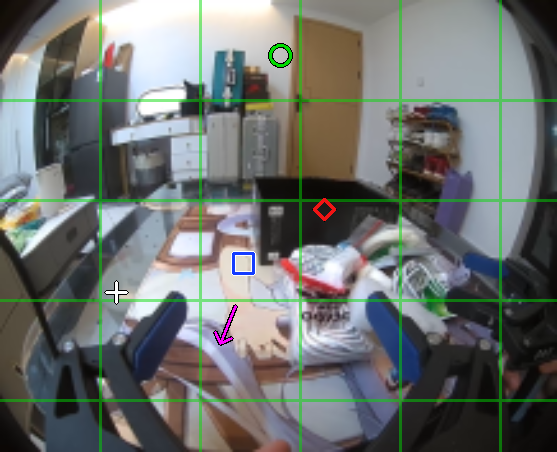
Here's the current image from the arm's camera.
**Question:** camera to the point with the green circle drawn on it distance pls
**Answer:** 179.9 centimetres

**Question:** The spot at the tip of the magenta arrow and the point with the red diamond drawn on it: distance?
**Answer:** 16.2 centimetres

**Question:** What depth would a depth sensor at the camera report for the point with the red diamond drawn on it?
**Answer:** 22.0 centimetres

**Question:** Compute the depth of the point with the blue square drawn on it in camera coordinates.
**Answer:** 23.8 centimetres

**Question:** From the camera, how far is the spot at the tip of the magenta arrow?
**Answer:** 13.9 centimetres

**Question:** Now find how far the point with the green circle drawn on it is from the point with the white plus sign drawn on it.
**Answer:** 261.7 centimetres

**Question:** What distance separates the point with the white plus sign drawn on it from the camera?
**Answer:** 16.6 centimetres

